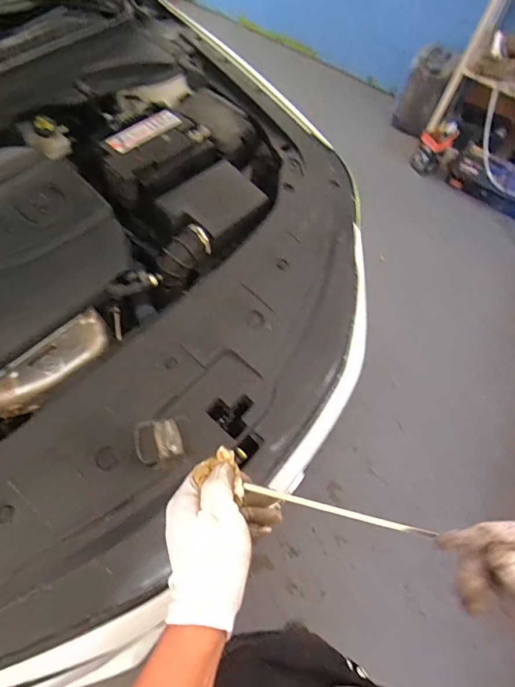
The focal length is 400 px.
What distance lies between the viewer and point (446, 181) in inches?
96.76

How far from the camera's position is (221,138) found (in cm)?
109.5

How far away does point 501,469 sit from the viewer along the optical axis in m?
1.535

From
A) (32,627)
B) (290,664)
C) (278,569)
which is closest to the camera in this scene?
(290,664)

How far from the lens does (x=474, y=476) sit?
1.525 m

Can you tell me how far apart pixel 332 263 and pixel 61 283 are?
0.606m

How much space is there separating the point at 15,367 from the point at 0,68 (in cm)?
66.9

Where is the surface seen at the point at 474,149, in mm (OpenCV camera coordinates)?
(1189, -1062, 2224)

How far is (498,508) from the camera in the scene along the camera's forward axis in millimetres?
1493

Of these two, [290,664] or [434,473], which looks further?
[434,473]

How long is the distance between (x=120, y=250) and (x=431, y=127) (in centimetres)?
229.7

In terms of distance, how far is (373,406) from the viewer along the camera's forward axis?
1610mm

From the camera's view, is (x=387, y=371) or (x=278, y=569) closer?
(x=278, y=569)

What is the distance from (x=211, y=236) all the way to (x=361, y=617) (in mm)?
1230

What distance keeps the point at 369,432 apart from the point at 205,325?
994 mm

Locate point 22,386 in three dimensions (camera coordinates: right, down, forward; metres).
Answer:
(-0.499, 0.092, 0.859)

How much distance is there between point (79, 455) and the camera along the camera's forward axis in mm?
690

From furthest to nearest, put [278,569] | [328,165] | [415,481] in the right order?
[415,481]
[278,569]
[328,165]

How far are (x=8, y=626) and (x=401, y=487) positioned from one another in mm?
1293

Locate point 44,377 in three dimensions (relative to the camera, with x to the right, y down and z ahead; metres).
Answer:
(-0.463, 0.074, 0.880)

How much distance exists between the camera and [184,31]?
49.19 inches

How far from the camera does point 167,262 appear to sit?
92.5 cm

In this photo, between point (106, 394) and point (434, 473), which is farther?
point (434, 473)
